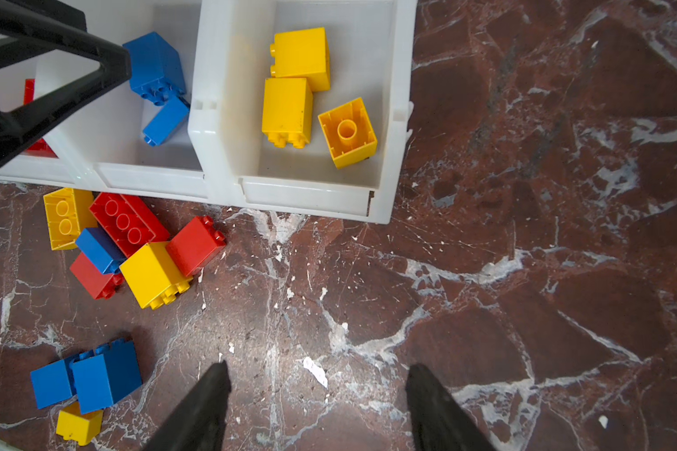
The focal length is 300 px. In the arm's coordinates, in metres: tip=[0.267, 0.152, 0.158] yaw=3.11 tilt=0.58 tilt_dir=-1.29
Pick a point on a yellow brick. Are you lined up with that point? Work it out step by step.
Yellow brick: pixel (299, 49)
Spot straight below the gripper: (349, 287)
Gap right in the picture: about -0.030 m
Gap up in the picture: about 0.168 m
Picture right, in the arm's axes = (cos(yaw), sin(yaw)) = (cos(3.11), sin(3.11)) = (-1.000, 0.032)
Picture up, in the arm's axes = (-sin(yaw), cos(yaw)) = (-0.032, -1.000)
Move = gap right * picture right + gap up * picture up = -0.030 * (-1.000, 0.032) + 0.168 * (-0.032, -1.000) = (0.025, -0.169) m
Target = tip + move = (0.267, 0.152) + (0.025, -0.169) = (0.292, -0.017) m
Distance to move = sqrt(0.025^2 + (-0.169)^2) = 0.171 m
Lined up (within 0.02 m)? 0.171 >= 0.02, so no
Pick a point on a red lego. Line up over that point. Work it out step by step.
Red lego: pixel (196, 245)
Spot straight below the gripper: (349, 287)
Gap right in the picture: about -0.124 m
Gap up in the picture: about 0.032 m
Picture right, in the arm's axes = (cos(yaw), sin(yaw)) = (cos(3.11), sin(3.11)) = (-1.000, 0.032)
Picture up, in the arm's axes = (-sin(yaw), cos(yaw)) = (-0.032, -1.000)
Move = gap right * picture right + gap up * picture up = -0.124 * (-1.000, 0.032) + 0.032 * (-0.032, -1.000) = (0.123, -0.036) m
Target = tip + move = (0.267, 0.152) + (0.123, -0.036) = (0.390, 0.116) m
Distance to move = sqrt(0.123^2 + (-0.036)^2) = 0.128 m
Lined up already (within 0.02 m)? 0.128 >= 0.02, so no
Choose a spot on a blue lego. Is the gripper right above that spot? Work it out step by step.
Blue lego: pixel (157, 80)
Spot straight below the gripper: (349, 287)
Gap right in the picture: about -0.149 m
Gap up in the picture: about 0.157 m
Picture right, in the arm's axes = (cos(yaw), sin(yaw)) = (cos(3.11), sin(3.11)) = (-1.000, 0.032)
Picture up, in the arm's axes = (-sin(yaw), cos(yaw)) = (-0.032, -1.000)
Move = gap right * picture right + gap up * picture up = -0.149 * (-1.000, 0.032) + 0.157 * (-0.032, -1.000) = (0.144, -0.162) m
Target = tip + move = (0.267, 0.152) + (0.144, -0.162) = (0.411, -0.010) m
Distance to move = sqrt(0.144^2 + (-0.162)^2) = 0.217 m
Lined up (within 0.02 m)? 0.217 >= 0.02, so no
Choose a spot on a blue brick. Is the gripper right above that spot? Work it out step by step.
Blue brick: pixel (95, 243)
Spot straight below the gripper: (349, 287)
Gap right in the picture: about -0.206 m
Gap up in the picture: about 0.035 m
Picture right, in the arm's axes = (cos(yaw), sin(yaw)) = (cos(3.11), sin(3.11)) = (-1.000, 0.032)
Picture up, in the arm's axes = (-sin(yaw), cos(yaw)) = (-0.032, -1.000)
Move = gap right * picture right + gap up * picture up = -0.206 * (-1.000, 0.032) + 0.035 * (-0.032, -1.000) = (0.205, -0.042) m
Target = tip + move = (0.267, 0.152) + (0.205, -0.042) = (0.472, 0.110) m
Distance to move = sqrt(0.205^2 + (-0.042)^2) = 0.209 m
Lined up (within 0.02 m)? 0.209 >= 0.02, so no
